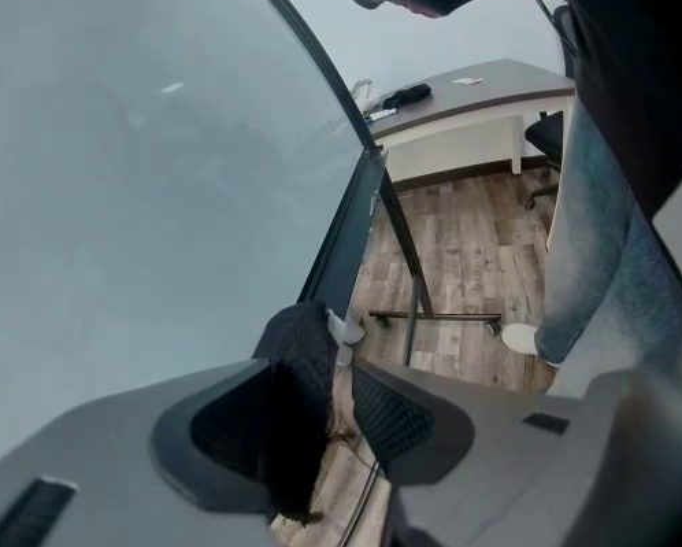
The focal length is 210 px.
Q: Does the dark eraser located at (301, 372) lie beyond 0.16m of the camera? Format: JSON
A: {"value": false}
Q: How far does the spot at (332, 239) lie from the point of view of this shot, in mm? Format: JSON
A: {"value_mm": 237}
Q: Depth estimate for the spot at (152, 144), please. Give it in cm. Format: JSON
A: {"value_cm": 8.3}
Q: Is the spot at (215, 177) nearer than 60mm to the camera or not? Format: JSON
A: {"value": false}
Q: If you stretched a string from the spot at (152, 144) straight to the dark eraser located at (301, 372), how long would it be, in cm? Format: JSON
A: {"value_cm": 16.2}
